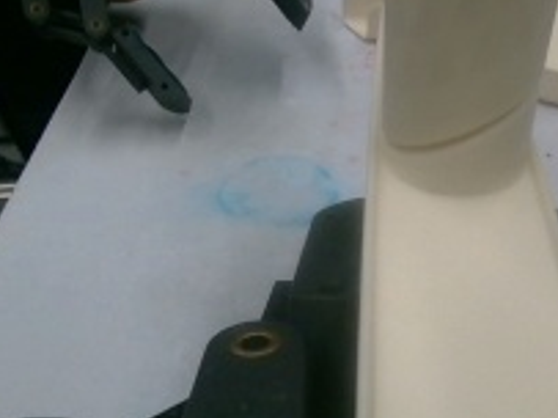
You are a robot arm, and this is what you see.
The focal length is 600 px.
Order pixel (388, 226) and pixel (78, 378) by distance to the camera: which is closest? pixel (388, 226)
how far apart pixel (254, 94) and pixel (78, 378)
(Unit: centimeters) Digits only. 16.6
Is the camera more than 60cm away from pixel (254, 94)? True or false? False
